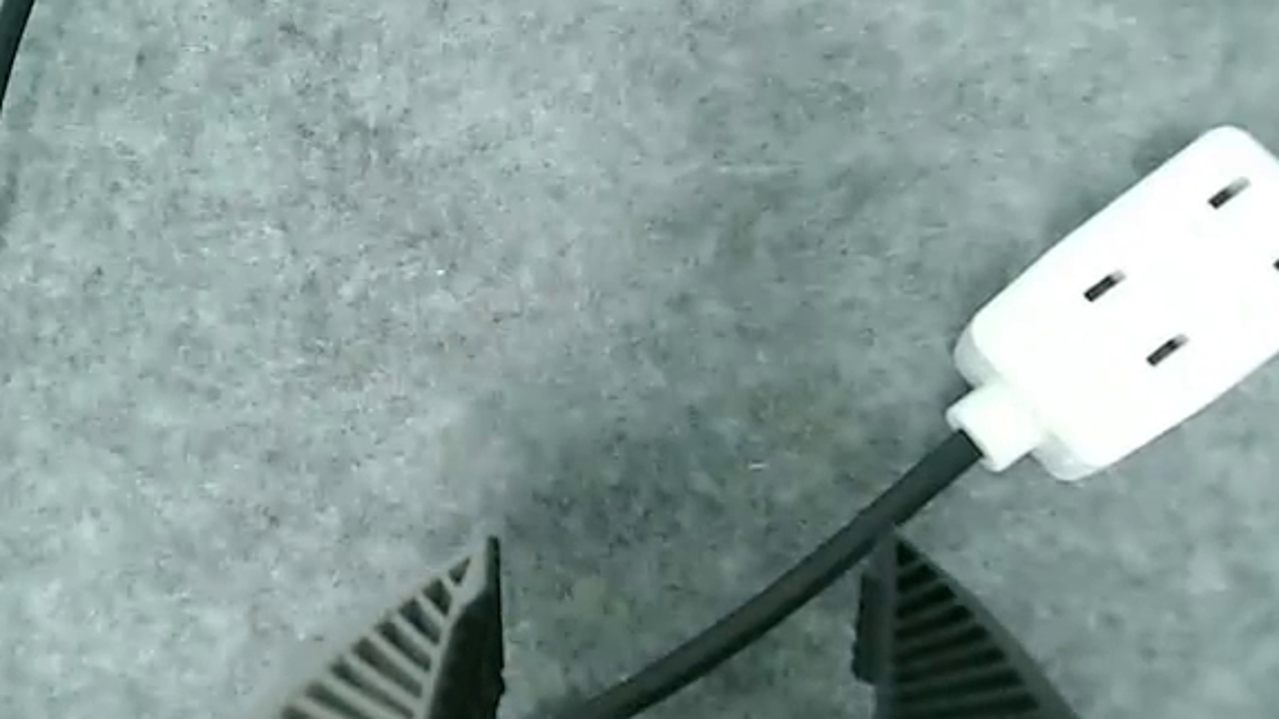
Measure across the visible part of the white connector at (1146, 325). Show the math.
Real span: about 3.0 cm
Opposite edges: (1076, 232), (1206, 406)
Apparent span = sqrt((1206 - 1076)^2 + (406 - 232)^2) = 217 px
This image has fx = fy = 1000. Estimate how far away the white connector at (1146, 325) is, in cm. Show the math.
Distance from the camera = focal length * real span / apparent span = 1000 * 3.0 / 217 = 13.8 cm
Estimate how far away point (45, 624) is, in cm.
17.7
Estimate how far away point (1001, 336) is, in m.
0.147
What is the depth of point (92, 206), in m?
0.198
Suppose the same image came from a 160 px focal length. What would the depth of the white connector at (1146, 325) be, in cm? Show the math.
Distance from the camera = focal length * real span / apparent span = 160 * 3.0 / 217 = 2.2 cm
